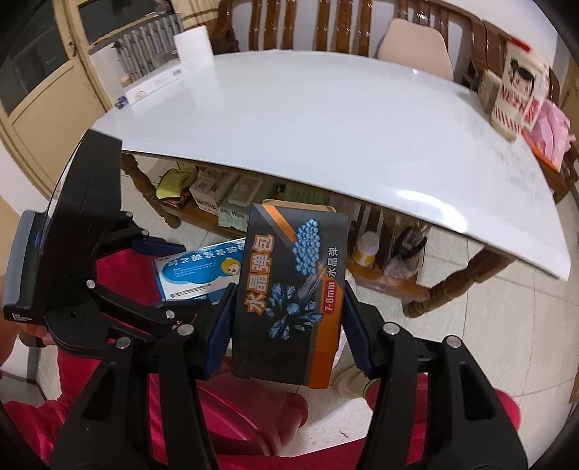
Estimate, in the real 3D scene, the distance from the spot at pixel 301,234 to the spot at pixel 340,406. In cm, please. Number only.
61.4
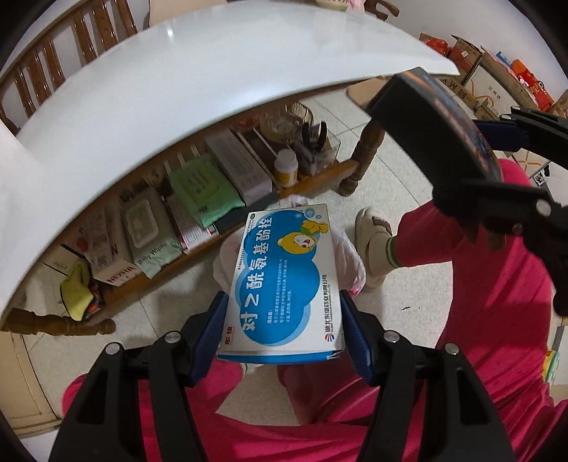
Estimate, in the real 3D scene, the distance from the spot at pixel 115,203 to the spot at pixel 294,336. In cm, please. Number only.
49.1
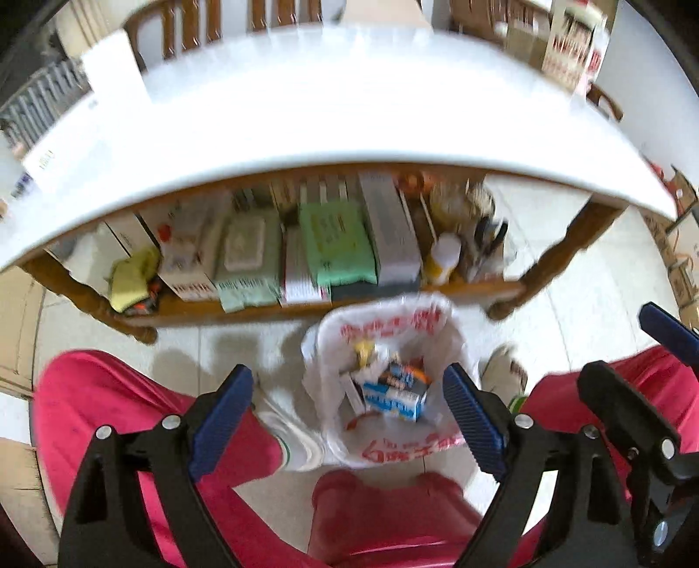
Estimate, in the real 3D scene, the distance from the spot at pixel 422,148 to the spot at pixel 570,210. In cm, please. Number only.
117.6
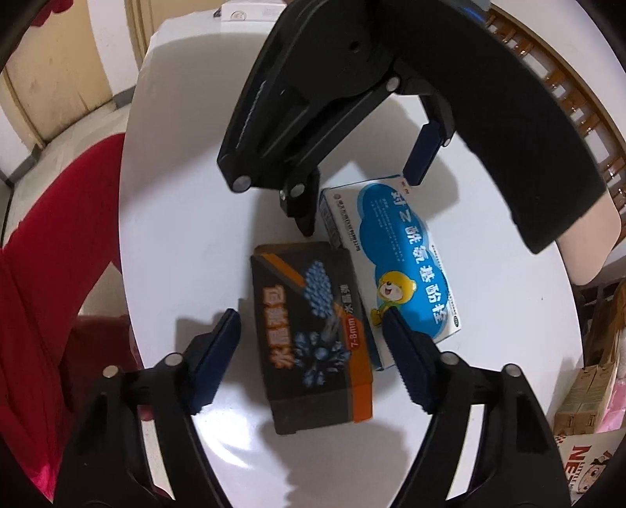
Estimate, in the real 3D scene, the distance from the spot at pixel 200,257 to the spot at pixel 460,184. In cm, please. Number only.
23.5
